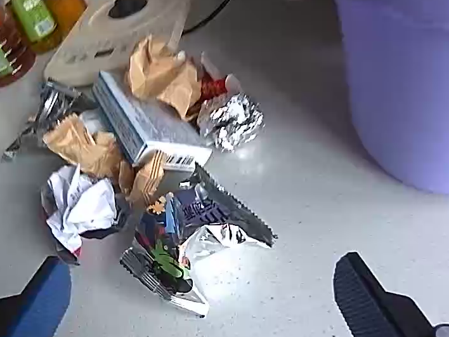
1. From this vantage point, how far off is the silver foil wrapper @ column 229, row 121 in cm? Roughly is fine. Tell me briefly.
Approximately 29 cm.
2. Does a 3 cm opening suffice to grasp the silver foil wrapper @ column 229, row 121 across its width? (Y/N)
N
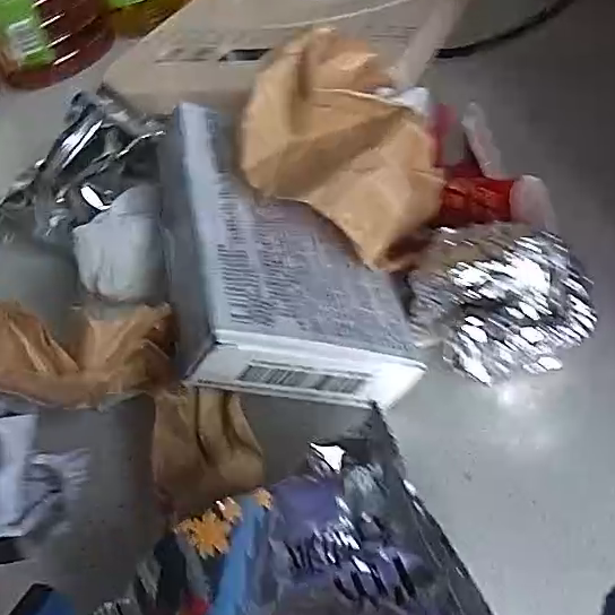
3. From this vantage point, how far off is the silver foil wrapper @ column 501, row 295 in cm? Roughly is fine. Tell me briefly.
Approximately 18 cm.
